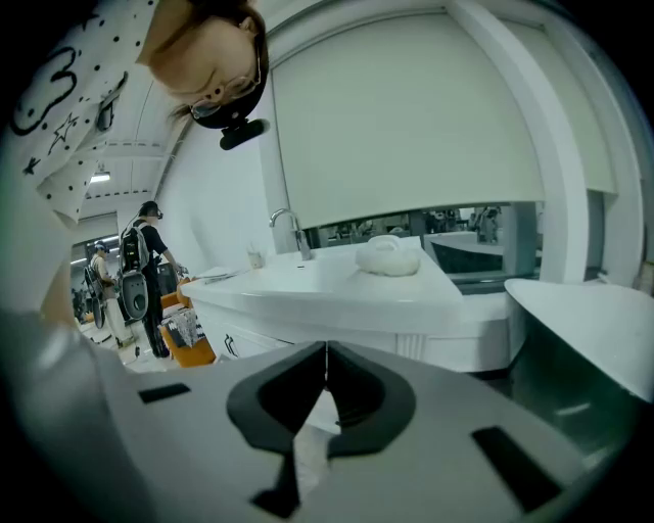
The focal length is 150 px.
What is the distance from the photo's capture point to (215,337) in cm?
60.1

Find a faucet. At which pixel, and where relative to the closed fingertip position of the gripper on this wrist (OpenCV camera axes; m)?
(305,248), offset (-0.103, -0.123, 0.585)

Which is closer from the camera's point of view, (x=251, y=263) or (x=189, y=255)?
(x=251, y=263)

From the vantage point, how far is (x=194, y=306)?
0.623 meters

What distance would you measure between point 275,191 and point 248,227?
0.982ft

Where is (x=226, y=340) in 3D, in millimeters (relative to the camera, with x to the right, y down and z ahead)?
(-407, 303, 508)

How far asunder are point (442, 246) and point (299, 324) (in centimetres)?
145.9

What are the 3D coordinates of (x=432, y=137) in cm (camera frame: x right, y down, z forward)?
(50.9, -62.6, 54.7)

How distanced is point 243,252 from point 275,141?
2.753 feet

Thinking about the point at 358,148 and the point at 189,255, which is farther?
the point at 189,255

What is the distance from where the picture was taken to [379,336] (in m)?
0.238

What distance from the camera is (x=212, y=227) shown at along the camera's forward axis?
1.192m

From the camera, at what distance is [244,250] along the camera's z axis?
3.408ft

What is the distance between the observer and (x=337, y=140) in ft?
2.445

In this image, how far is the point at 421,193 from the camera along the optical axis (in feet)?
2.142

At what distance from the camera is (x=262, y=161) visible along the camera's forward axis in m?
0.809

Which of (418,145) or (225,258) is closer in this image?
(418,145)

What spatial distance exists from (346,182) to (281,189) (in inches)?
17.82
